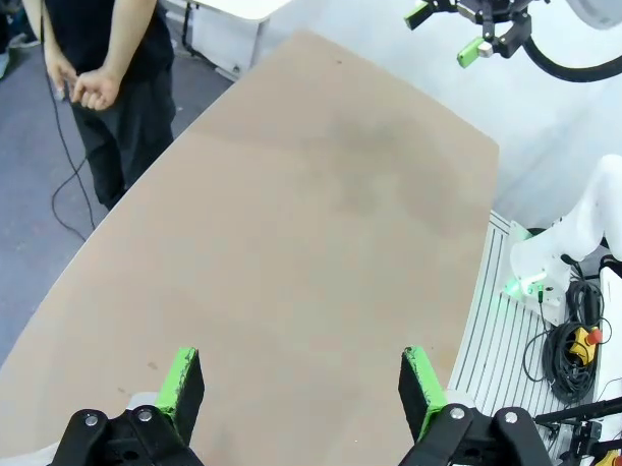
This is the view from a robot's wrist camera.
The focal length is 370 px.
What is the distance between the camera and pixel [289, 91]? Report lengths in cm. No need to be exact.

79

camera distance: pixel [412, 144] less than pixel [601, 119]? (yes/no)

yes

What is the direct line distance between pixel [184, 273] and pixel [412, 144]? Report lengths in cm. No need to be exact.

57

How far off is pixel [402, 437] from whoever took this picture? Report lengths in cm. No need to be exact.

50

